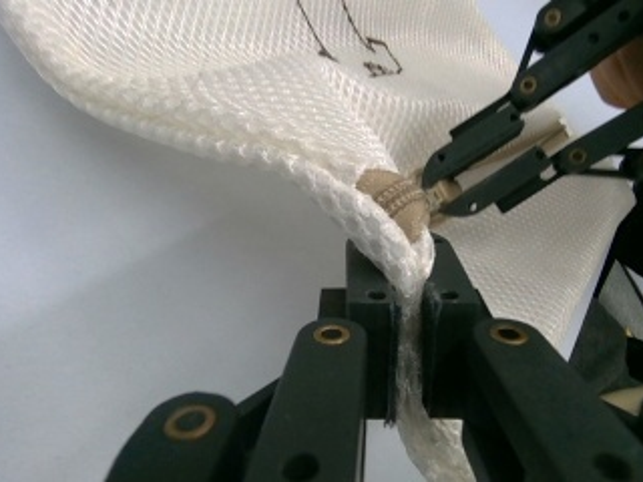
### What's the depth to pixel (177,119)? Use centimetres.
~9.2 cm

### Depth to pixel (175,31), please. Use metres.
~0.140 m

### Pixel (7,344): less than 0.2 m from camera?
Yes

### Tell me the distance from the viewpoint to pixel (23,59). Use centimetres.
~13.0 cm

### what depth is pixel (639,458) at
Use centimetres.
~4.2 cm

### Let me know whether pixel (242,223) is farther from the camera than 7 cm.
Yes

